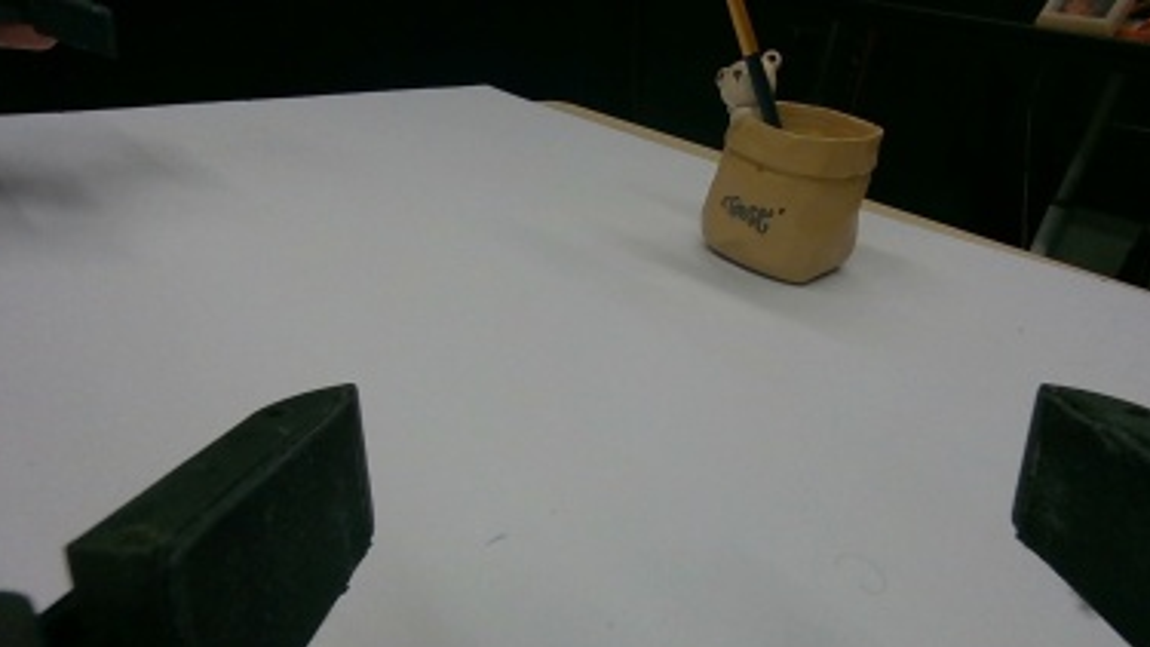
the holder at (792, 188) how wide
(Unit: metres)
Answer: 0.074 metres.
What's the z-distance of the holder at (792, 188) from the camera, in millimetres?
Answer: 326 millimetres.
